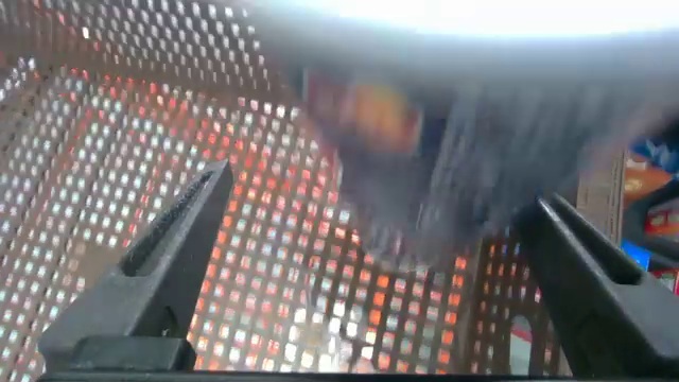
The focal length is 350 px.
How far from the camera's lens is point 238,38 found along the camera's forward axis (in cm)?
21.6

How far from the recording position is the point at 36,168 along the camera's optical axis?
0.27 meters

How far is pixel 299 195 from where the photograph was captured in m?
0.24

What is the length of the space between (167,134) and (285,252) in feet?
0.43

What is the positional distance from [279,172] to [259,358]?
12.3 cm

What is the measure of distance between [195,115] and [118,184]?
0.08m

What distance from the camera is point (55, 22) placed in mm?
252

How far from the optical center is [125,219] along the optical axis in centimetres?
24.8

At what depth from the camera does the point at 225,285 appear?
232mm

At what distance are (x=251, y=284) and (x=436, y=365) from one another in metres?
0.13

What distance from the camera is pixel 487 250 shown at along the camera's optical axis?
0.22 metres

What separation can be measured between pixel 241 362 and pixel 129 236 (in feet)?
0.39

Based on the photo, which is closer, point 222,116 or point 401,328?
point 401,328

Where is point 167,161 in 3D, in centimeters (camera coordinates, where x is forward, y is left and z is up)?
(25.7, 12.8, 2.5)

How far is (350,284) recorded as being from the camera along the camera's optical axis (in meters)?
0.22

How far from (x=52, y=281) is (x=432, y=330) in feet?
0.87

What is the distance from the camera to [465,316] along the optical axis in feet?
0.70

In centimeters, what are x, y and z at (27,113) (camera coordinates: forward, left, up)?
(28.0, 25.5, 6.7)

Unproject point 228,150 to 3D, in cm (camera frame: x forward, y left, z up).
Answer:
(25.4, 8.1, 3.3)
